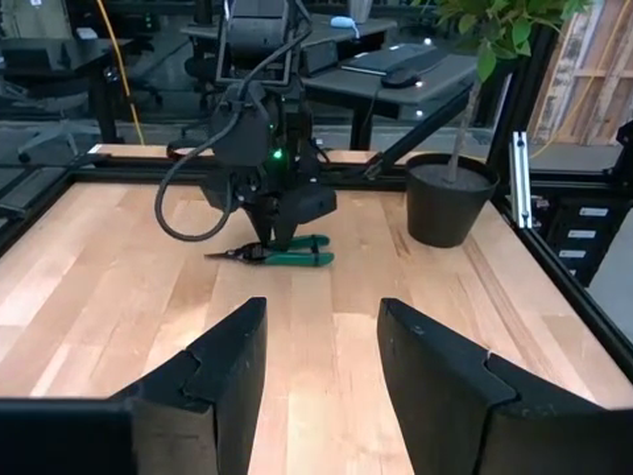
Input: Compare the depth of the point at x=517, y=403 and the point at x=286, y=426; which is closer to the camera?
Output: the point at x=517, y=403
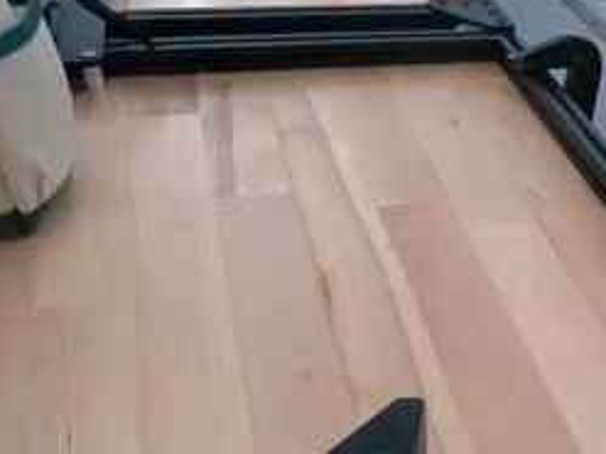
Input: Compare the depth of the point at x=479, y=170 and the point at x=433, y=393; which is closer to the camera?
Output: the point at x=433, y=393
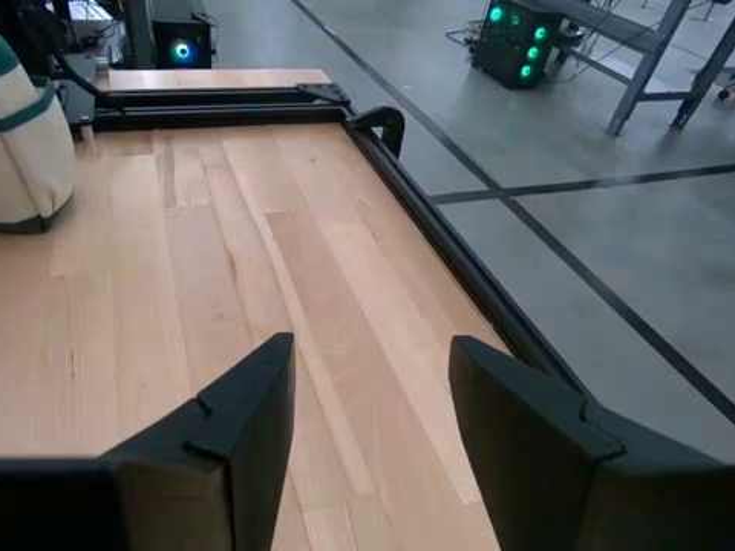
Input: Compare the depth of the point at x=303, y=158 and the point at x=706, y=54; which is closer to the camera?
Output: the point at x=303, y=158
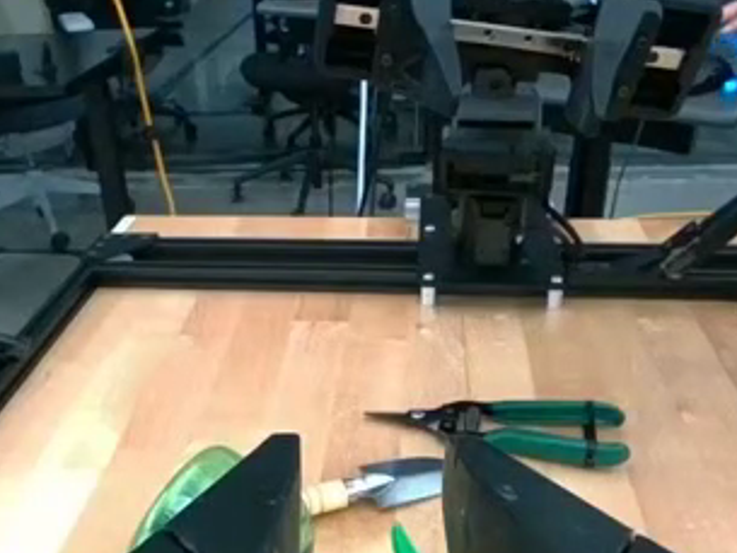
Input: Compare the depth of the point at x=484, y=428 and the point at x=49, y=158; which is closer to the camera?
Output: the point at x=484, y=428
